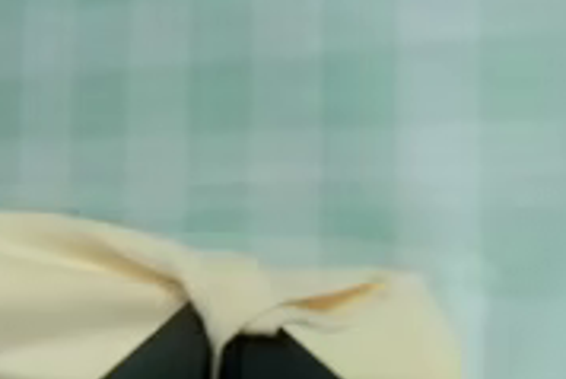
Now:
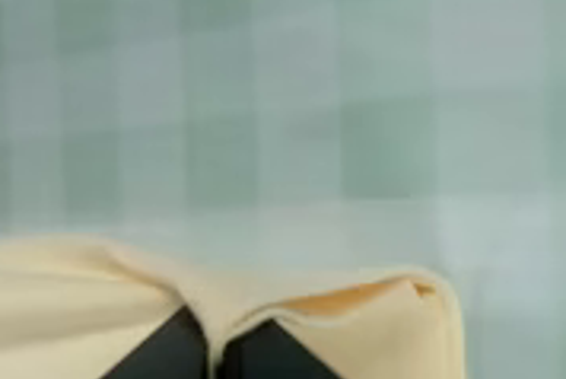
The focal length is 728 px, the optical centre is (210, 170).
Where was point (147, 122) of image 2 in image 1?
[150, 69]
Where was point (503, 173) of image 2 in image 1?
[449, 122]
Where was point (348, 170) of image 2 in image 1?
[324, 116]
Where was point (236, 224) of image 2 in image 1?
[223, 158]
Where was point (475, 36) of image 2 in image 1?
[435, 15]
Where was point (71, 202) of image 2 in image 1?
[69, 135]
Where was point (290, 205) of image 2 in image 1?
[272, 143]
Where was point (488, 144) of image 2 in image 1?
[439, 99]
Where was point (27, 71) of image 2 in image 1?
[39, 20]
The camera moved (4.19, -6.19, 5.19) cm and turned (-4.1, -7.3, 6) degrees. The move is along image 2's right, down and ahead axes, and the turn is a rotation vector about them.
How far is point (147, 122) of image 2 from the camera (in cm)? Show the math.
Same point in image 1: (150, 69)
Lens distortion: small
Without the rotation = (150, 69) rotated by (4.1, 7.3, -6) degrees = (230, 18)
Shift in y = 18 − 122 = -104 px
Pixels from centre = 18 − 170 = -152 px
Depth = (focal length × move down − pixels from centre × move ahead) ÷ shift = (728 × (-6.19) − (-152) × 5.19) ÷ (-104) = (-4506.32 − (-788.88)) ÷ (-104) = -3717.44 ÷ (-104) = 35.7 cm
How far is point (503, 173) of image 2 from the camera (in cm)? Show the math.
Same point in image 1: (449, 122)
Lens distortion: small
Without the rotation = (449, 122) rotated by (4.1, 7.3, -6) degrees = (550, 34)
Shift in y = 34 − 173 = -139 px
Pixels from centre = 34 − 170 = -136 px
Depth = (focal length × move down − pixels from centre × move ahead) ÷ shift = (728 × (-6.19) − (-136) × 5.19) ÷ (-139) = (-4506.32 − (-705.84)) ÷ (-139) = -3800.48 ÷ (-139) = 27.3 cm
